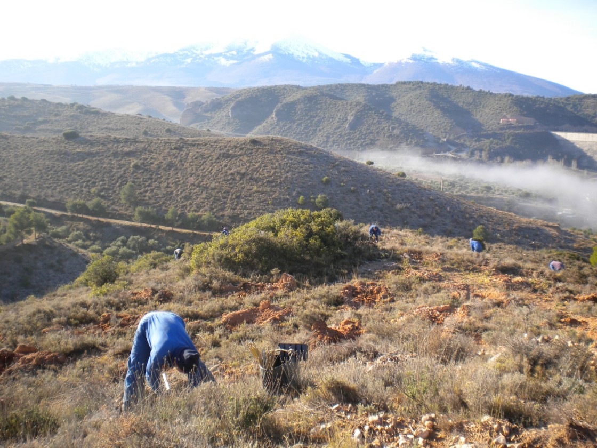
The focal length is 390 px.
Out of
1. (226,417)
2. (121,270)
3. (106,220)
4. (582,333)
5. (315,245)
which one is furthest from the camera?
(106,220)

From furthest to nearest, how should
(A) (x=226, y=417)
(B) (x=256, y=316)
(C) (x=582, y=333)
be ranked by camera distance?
(B) (x=256, y=316), (C) (x=582, y=333), (A) (x=226, y=417)

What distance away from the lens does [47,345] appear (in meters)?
5.68

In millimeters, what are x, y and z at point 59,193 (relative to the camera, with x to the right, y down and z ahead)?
(-18365, -2314, 29625)

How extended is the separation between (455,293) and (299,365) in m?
4.56

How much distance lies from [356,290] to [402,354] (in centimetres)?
343

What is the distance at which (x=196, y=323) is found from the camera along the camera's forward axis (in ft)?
20.8

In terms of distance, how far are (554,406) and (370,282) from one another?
5383 mm

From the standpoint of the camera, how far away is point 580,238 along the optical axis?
28297 millimetres

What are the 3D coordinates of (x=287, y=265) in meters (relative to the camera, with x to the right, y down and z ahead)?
(-0.27, 1.04, 9.70)

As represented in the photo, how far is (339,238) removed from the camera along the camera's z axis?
10922mm

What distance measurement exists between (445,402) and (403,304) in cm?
372

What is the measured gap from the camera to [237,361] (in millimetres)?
4770

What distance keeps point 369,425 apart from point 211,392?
1.33 m

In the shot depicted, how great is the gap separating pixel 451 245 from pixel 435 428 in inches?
545

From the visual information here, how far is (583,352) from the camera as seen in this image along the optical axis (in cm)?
377

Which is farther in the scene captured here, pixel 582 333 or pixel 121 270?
pixel 121 270

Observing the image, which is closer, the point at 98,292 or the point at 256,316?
the point at 256,316

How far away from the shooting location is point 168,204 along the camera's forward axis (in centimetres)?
2877

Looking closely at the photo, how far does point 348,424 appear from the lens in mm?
3010

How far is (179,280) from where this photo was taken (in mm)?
8992

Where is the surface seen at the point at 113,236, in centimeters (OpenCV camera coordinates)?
(-1226, 80, 2561)

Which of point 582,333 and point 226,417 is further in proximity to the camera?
point 582,333
